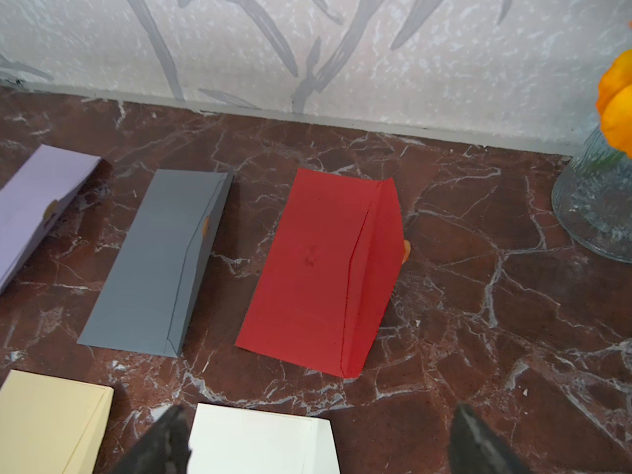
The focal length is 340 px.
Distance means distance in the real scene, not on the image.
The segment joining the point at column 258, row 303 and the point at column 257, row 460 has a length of 0.129 m.
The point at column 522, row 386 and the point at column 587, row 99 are 0.336 m apart.
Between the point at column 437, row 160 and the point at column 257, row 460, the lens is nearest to the point at column 257, row 460.
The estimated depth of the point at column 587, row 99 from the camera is 0.413 m.
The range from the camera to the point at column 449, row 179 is 0.422 m.
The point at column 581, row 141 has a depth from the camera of 0.454 m.
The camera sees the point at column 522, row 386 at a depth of 0.308 m.
